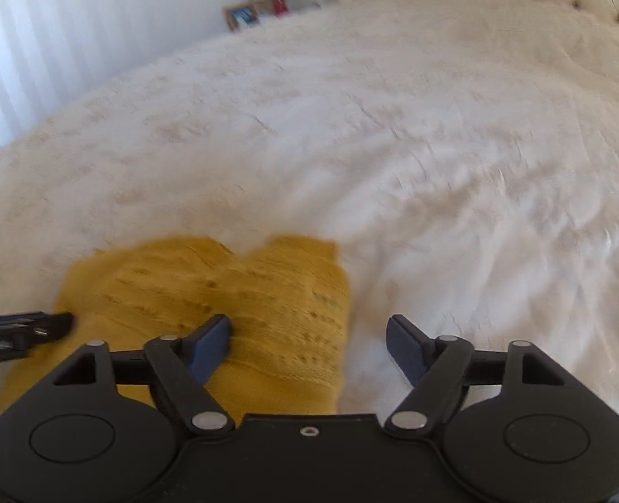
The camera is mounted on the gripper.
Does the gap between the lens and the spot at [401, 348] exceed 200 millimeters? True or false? false
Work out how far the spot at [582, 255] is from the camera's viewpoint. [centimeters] The depth is 16.0 centimeters.
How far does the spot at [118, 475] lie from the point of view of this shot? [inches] It's about 1.5 inches away.
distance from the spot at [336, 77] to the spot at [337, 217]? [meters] 0.275 meters or so.
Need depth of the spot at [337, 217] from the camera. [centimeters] Around 21.5 centimeters.
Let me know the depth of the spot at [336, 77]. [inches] 15.7 inches from the camera.
